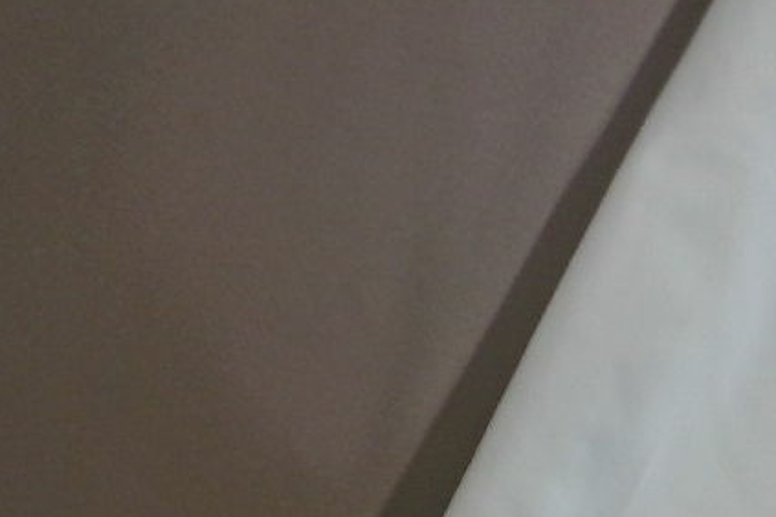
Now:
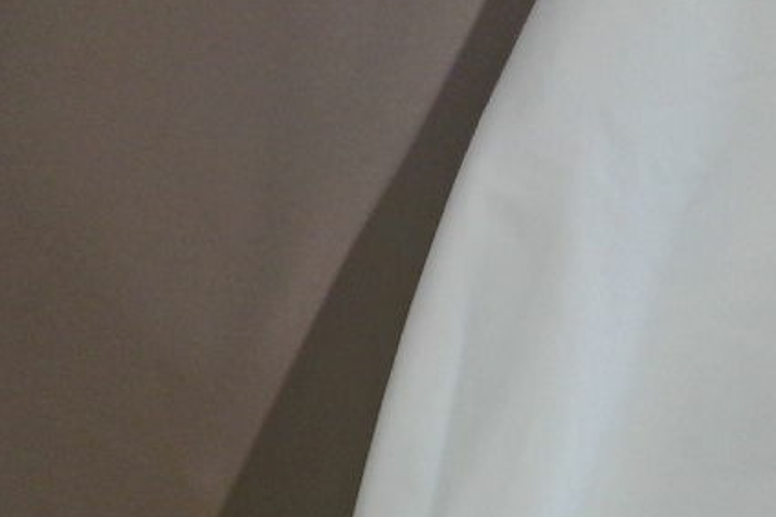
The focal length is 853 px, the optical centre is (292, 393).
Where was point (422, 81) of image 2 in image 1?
[591, 122]
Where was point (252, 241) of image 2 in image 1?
[388, 306]
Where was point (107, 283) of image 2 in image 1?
[220, 353]
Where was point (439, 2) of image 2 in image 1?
[612, 31]
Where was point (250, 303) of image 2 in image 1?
[384, 379]
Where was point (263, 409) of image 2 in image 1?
[395, 504]
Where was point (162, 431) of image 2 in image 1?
out of view
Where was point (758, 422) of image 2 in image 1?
out of view
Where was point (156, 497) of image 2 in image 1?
out of view
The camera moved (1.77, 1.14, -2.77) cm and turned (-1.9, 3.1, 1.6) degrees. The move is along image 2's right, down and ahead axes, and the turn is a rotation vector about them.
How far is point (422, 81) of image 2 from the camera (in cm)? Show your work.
Match in image 1: (591, 122)
Lens distortion: small
Corrected for the turn = (591, 122) rotated by (1.9, -3.1, -1.6) degrees = (535, 88)
Parallax in x = 535 - 422 = 113 px
Pixels from centre = 535 - 292 = 243 px
Depth = (focal length × move right - pixels from centre × move ahead) / parallax = (853 × 1.77 - 243 × (-2.77)) / 113 = (1509.81 - (-673.11)) / 113 = 2182.92 / 113 = 19.3 cm
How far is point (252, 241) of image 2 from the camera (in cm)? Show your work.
Match in image 1: (388, 306)
Lens distortion: small
Corrected for the turn = (388, 306) rotated by (1.9, -3.1, -1.6) degrees = (339, 276)
Parallax in x = 339 - 252 = 87 px
Pixels from centre = 339 - 292 = 47 px
Depth = (focal length × move right - pixels from centre × move ahead) / parallax = (853 × 1.77 - 47 × (-2.77)) / 87 = (1509.81 - (-130.19)) / 87 = 1640 / 87 = 18.9 cm
